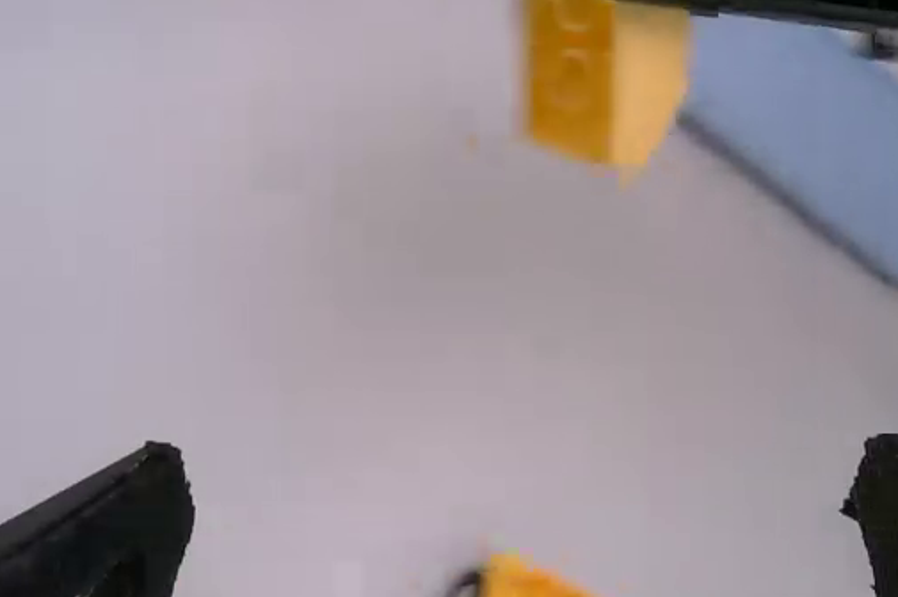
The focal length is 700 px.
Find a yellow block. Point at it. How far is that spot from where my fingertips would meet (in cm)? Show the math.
Where the fingertips would meet: pixel (523, 478), depth ≈ 9.5 cm
Yellow block: pixel (585, 61), depth ≈ 14.2 cm
Ahead = object depth − fingertip depth = 14.2 − 9.5 = 4.7 cm
Right of the fingertips ≈ 1.3 cm
Down from the fingertips ≈ -6.8 cm
Distance = √(ahead² + right² + down²) = √(4.7² + 1.3² + (-6.8)²) = 8.4 cm
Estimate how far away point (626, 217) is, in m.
0.412
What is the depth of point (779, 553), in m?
0.329
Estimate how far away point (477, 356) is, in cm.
31.9
